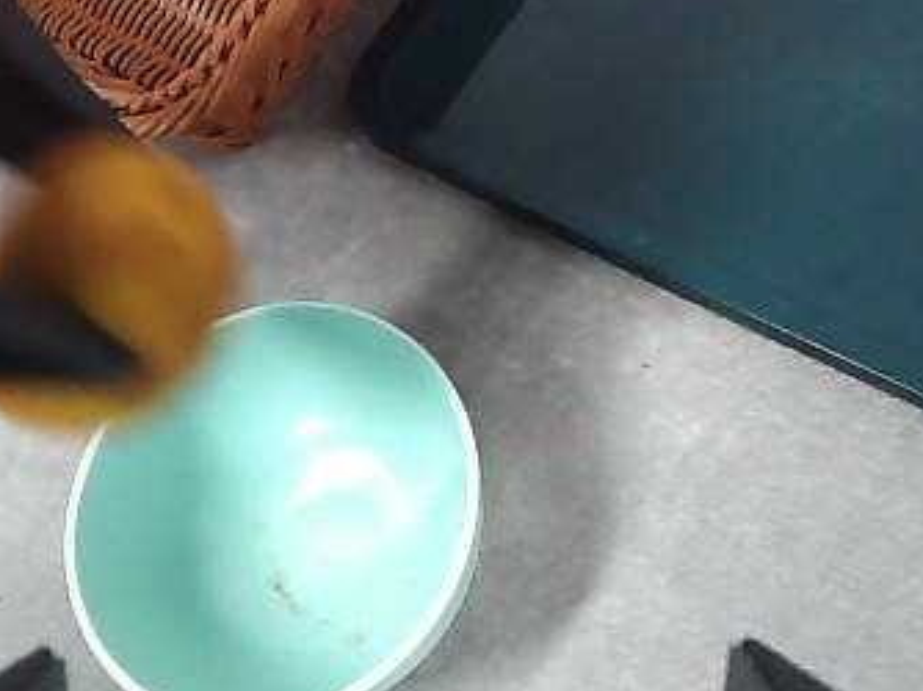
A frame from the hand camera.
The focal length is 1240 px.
Q1. From the wrist camera's view, which side of the yellowish fruit faces toward the gripper: right or left?
A1. right

Q2. Rotate the picture 90 degrees clockwise: which edge, bottom or top, is the bowl seen at column 277, row 518 now closer to?
A2. top

